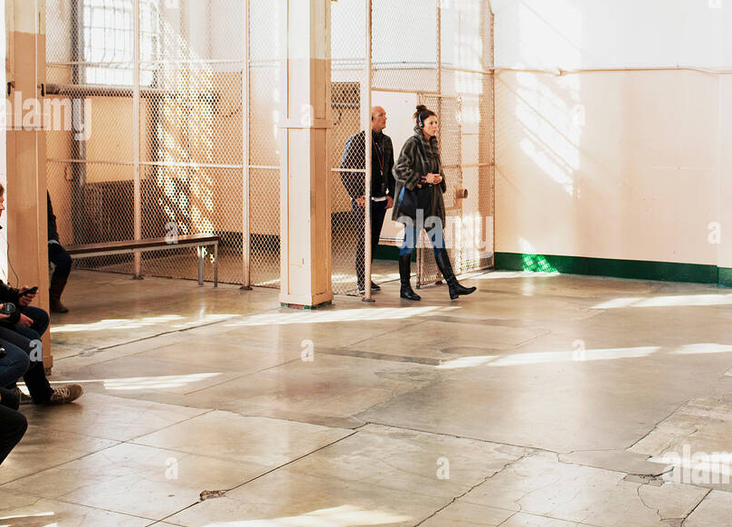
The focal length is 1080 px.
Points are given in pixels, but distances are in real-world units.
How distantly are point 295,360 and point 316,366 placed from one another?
0.86ft

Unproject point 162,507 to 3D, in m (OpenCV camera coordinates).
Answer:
(-0.97, 1.16, 5.21)

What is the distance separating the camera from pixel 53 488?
5502 millimetres

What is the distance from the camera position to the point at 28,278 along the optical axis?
7665 mm

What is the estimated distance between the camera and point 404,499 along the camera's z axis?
528 cm

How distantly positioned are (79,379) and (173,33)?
26.6ft

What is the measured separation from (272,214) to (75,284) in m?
3.46

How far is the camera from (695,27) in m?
11.9

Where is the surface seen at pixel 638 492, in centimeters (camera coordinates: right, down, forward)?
(137, 115, 534)

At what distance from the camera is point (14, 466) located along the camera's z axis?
585cm

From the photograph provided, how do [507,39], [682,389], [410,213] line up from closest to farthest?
[682,389] < [410,213] < [507,39]

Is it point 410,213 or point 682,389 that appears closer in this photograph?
point 682,389

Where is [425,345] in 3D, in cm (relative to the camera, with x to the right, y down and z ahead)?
(50, 68, 893)

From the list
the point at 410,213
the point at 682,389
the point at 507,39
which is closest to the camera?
the point at 682,389

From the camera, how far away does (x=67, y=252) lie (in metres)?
10.8

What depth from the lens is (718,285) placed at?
1208 centimetres

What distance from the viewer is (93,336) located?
9366 millimetres

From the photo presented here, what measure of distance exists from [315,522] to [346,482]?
1.86 ft

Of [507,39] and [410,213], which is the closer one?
[410,213]

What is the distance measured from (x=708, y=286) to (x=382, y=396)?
6183 millimetres

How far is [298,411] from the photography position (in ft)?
22.7

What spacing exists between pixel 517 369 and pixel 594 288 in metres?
4.29

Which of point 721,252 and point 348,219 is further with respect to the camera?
point 348,219
